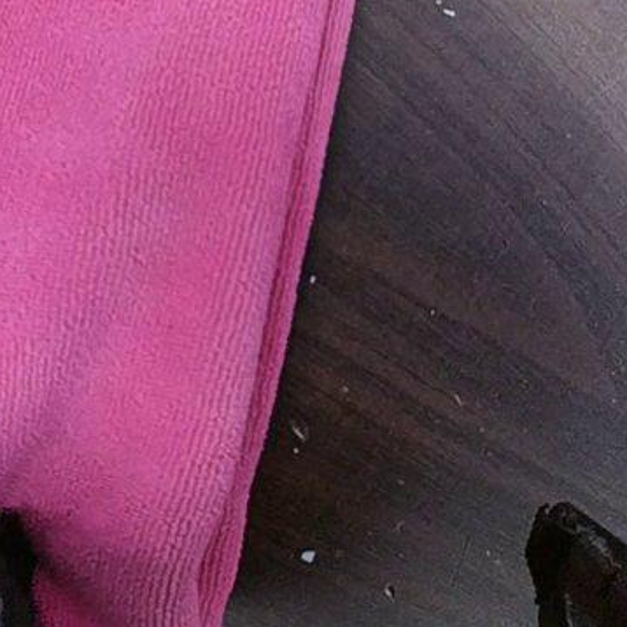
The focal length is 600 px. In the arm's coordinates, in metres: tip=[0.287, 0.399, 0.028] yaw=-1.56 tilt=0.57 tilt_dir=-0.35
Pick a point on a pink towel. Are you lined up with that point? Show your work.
Pink towel: pixel (25, 58)
Spot straight below the gripper: (263, 519)
Gap right in the image ≈ -0.044 m
Gap up in the image ≈ 0.085 m
Image right, in the arm's axes = (cos(yaw), sin(yaw)) = (cos(-1.56), sin(-1.56)) = (0.011, -1.000)
Image up, in the arm's axes = (-sin(yaw), cos(yaw)) = (1.000, 0.011)
Move = gap right * image right + gap up * image up = -0.044 * (0.011, -1.000) + 0.085 * (1.000, 0.011) = (0.085, 0.045) m
Goal = tip + move = (0.287, 0.399) + (0.085, 0.045) = (0.372, 0.444) m
Length of the move = sqrt(0.085^2 + 0.045^2) = 0.096 m
Lined up (within 0.02 m)? 0.096 >= 0.02, so no
